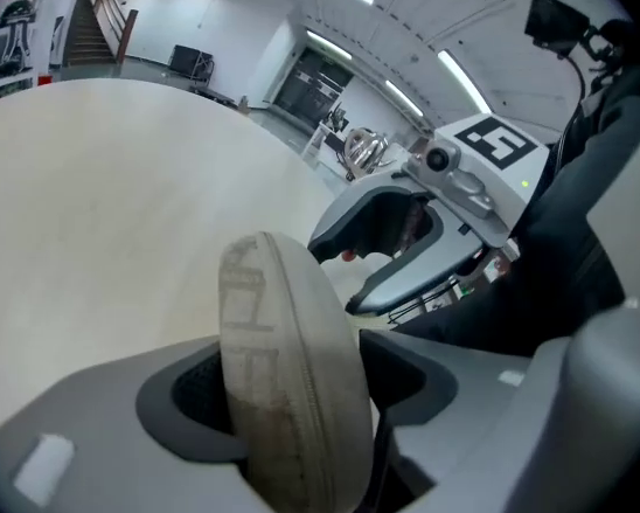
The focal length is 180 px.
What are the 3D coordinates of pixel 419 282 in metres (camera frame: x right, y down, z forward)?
(0.060, 0.016, 0.099)

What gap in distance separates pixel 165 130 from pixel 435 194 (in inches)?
15.98

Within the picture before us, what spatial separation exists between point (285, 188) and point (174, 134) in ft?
0.75

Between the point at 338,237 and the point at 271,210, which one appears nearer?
the point at 338,237

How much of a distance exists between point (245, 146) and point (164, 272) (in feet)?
1.12

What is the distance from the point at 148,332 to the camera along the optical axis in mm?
78

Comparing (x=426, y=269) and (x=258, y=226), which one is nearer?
(x=426, y=269)

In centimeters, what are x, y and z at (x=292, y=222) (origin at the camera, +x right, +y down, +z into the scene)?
(-4.0, -5.0, 25.1)

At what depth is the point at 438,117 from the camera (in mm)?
3477

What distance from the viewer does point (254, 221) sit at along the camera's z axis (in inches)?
8.00

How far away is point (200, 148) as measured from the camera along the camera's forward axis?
0.734 feet

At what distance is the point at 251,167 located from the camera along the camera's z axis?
11.09 inches

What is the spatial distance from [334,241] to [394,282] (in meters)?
0.05

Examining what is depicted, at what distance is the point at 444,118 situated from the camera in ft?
10.81

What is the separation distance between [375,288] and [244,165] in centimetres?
29.8

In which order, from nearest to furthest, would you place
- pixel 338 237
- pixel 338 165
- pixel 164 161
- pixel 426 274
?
pixel 426 274 → pixel 338 237 → pixel 164 161 → pixel 338 165

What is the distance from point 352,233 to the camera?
140 mm

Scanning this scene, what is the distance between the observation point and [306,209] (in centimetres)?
30.1

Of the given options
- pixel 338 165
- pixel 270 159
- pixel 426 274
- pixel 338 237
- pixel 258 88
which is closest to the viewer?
pixel 426 274

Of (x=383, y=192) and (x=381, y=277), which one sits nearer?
(x=381, y=277)

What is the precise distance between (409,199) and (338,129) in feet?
11.66

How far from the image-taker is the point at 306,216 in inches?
11.30

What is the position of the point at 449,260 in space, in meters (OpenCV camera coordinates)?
(0.081, 0.003, 0.099)
